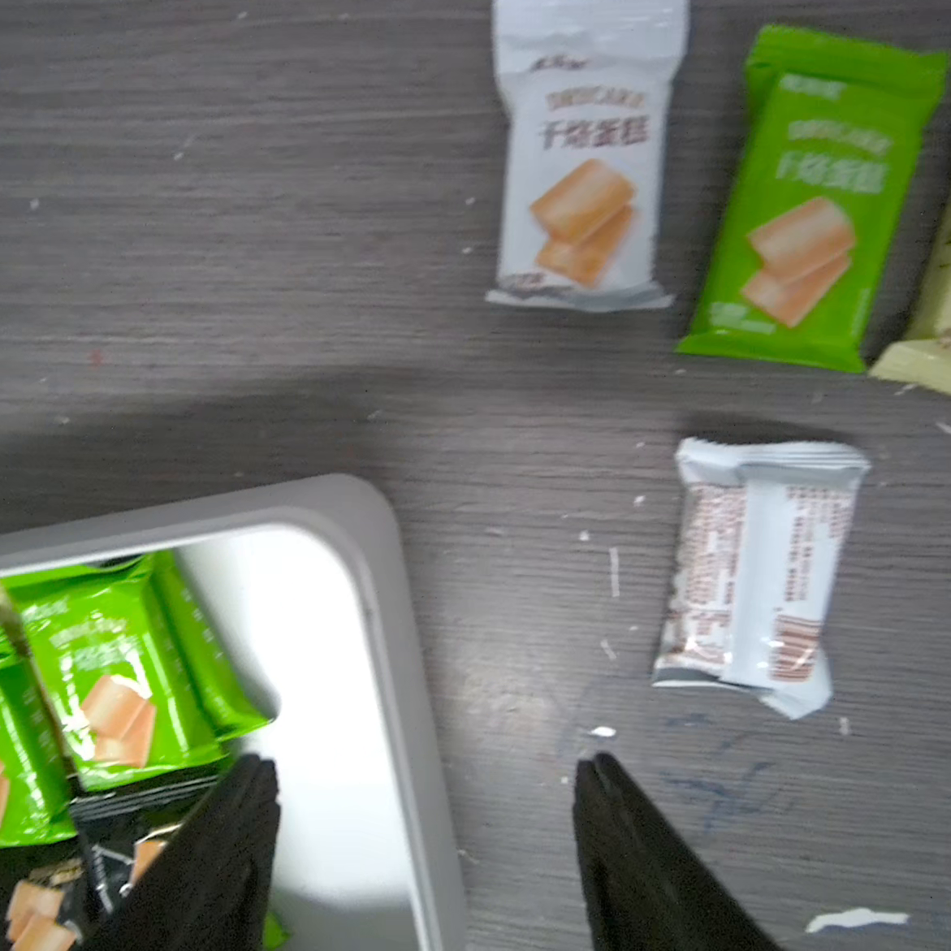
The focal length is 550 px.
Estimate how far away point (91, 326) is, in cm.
19.8
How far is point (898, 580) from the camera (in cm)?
17.9
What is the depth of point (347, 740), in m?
0.209
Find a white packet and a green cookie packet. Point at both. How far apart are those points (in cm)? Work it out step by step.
White packet: pixel (769, 495), depth ≈ 16.6 cm
Green cookie packet: pixel (92, 617), depth ≈ 17.5 cm
Offset in the image plane ≈ 21.5 cm
Depth offset = 17.5 - 16.6 = 0.9 cm
Straight-line distance = √(offset in the image plane² + depth offset²) = √(21.5² + 0.9²) = 21.5 cm
